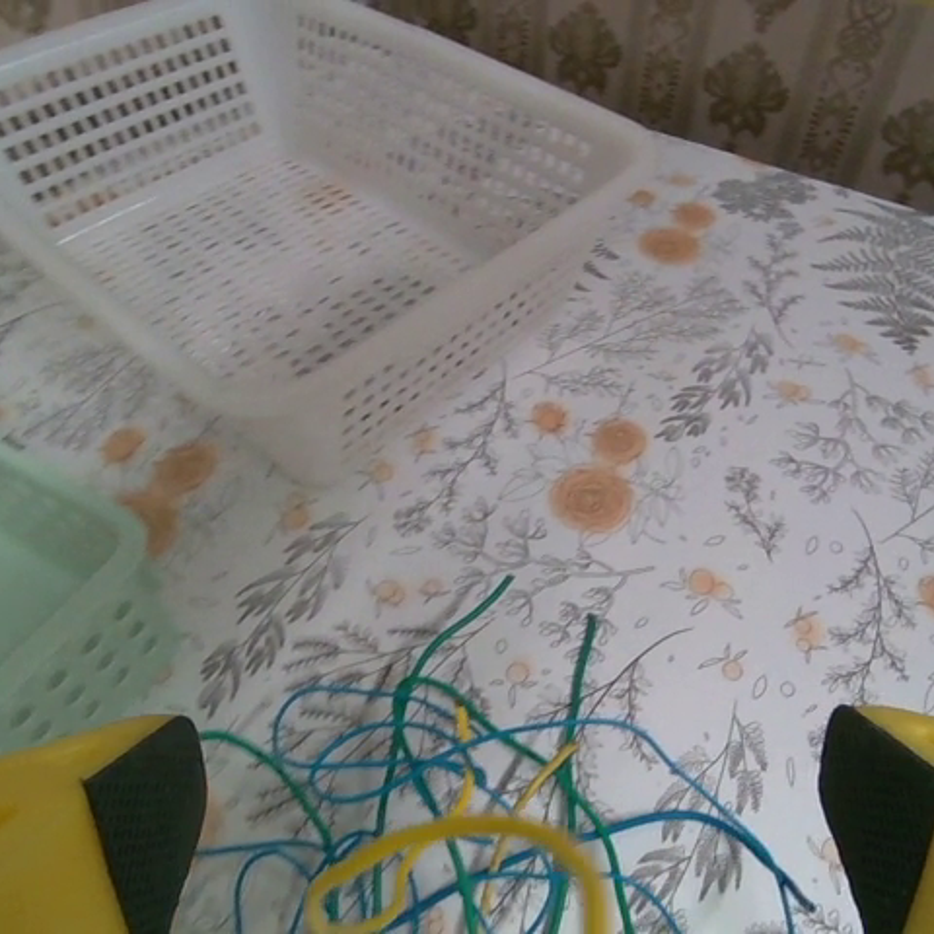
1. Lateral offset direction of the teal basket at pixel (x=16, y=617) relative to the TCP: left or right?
left
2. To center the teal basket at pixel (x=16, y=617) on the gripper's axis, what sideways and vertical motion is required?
left by 209 millimeters / down by 127 millimeters
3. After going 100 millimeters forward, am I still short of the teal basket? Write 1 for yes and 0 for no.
1
